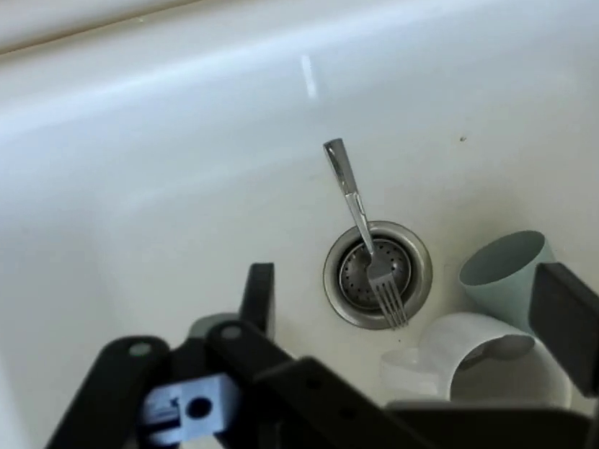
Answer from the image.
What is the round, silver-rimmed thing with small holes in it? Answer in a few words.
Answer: A sink drain with a strainer
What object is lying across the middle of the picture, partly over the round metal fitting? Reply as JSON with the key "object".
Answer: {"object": "fork"}
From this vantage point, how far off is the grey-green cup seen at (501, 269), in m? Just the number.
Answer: 0.508
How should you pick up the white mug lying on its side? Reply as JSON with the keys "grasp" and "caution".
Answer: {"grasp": "Close your fingers on its handle or pinch its rim, then lift it gently", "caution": "Avoid knocking it against the neighbouring cup or the sink, as it may chip"}
